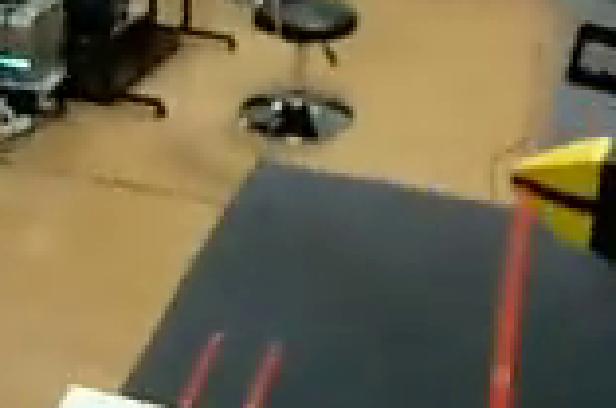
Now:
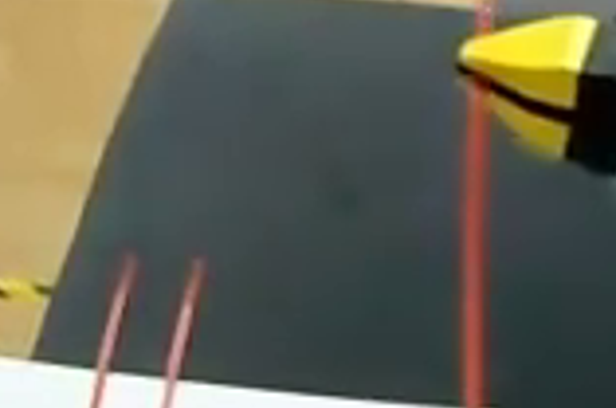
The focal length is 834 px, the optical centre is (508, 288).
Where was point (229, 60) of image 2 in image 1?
[294, 223]
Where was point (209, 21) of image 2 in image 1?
[277, 190]
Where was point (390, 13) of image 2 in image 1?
[440, 203]
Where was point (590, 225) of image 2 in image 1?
[612, 382]
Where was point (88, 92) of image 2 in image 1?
[137, 282]
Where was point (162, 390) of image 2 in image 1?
out of view
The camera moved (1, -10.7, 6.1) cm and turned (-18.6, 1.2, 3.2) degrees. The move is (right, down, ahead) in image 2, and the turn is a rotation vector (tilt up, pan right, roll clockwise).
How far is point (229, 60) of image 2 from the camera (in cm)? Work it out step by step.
Match in image 1: (294, 223)
Lens distortion: too large to triangulate
Depth by eye ≈ 67.5 cm
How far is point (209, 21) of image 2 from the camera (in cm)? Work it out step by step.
Match in image 1: (277, 190)
Lens distortion: too large to triangulate
Depth by eye ≈ 70.3 cm
